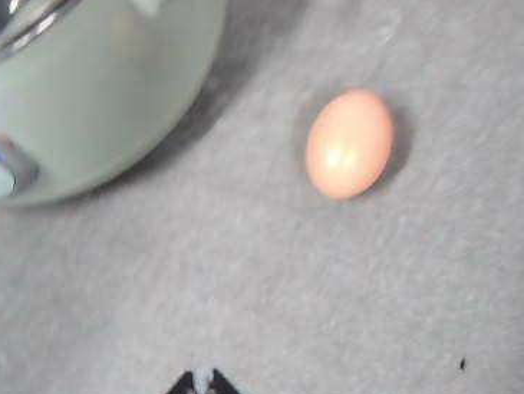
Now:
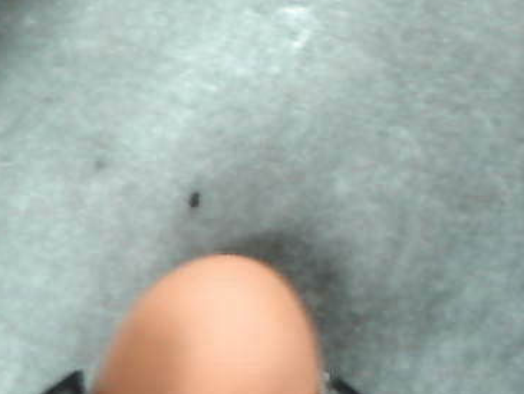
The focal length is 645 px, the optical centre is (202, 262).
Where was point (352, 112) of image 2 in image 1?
[409, 59]
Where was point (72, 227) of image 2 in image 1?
[293, 108]
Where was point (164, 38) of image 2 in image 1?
[333, 40]
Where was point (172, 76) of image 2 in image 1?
[336, 53]
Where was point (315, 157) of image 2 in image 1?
[394, 76]
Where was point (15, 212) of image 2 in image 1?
[270, 104]
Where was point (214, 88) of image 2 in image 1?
[353, 55]
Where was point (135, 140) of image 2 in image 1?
[320, 75]
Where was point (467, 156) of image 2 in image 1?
[456, 71]
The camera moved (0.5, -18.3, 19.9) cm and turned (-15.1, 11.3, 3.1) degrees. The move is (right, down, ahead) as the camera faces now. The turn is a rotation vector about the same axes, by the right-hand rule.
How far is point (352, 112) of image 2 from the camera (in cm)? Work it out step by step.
Match in image 1: (409, 59)
Lens distortion: small
Without the rotation = (409, 59) rotated by (15.1, -11.3, -3.1) degrees = (275, -145)
Shift in y = -145 - 112 = -257 px
Pixels from centre = -145 - 262 = -407 px
Depth = (focal length * move down - pixels from centre * move ahead) / shift = (645 * (-18.3) - (-407) * 19.9) / (-257) = (-11803.5 - (-8099.3)) / (-257) = -3704.2 / (-257) = 14.4 cm
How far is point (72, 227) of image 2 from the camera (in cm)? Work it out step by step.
Match in image 1: (293, 108)
Lens distortion: small
Without the rotation = (293, 108) rotated by (15.1, -11.3, -3.1) degrees = (153, -89)
Shift in y = -89 - 227 = -316 px
Pixels from centre = -89 - 262 = -351 px
Depth = (focal length * move down - pixels from centre * move ahead) / shift = (645 * (-18.3) - (-351) * 19.9) / (-316) = (-11803.5 - (-6984.9)) / (-316) = -4818.6 / (-316) = 15.2 cm
